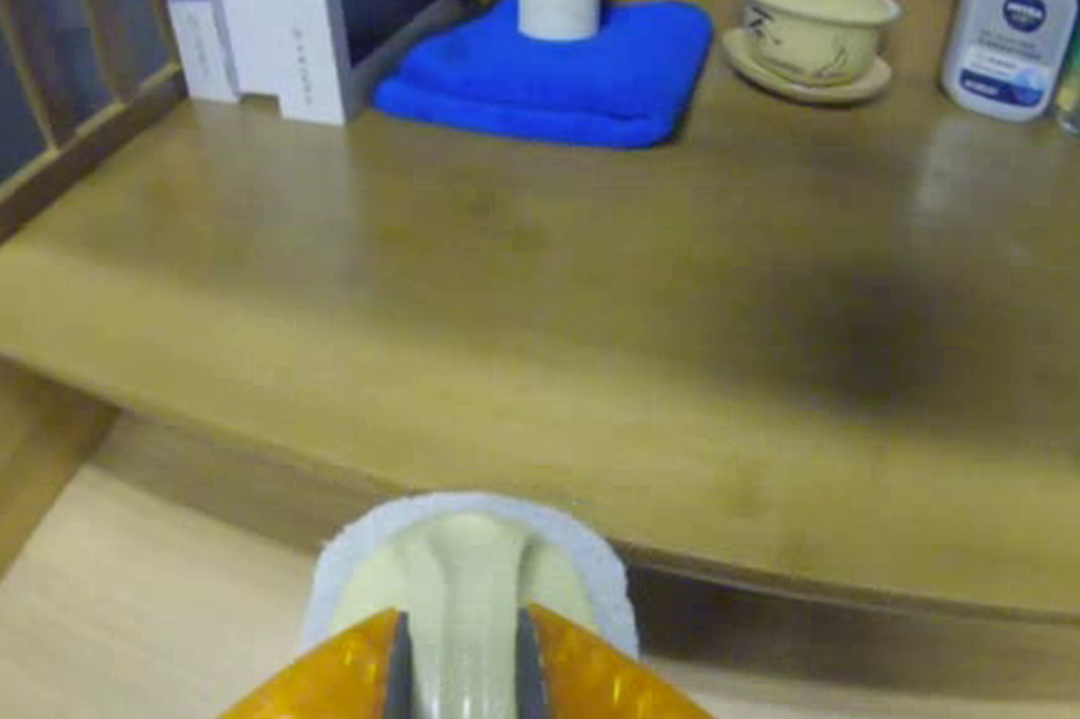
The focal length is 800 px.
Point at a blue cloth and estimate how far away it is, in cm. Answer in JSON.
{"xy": [603, 90], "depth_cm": 34.1}
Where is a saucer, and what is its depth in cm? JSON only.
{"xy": [867, 83], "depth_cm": 36.0}
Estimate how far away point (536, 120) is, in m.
0.35
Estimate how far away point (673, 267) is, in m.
0.28
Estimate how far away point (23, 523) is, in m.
0.32
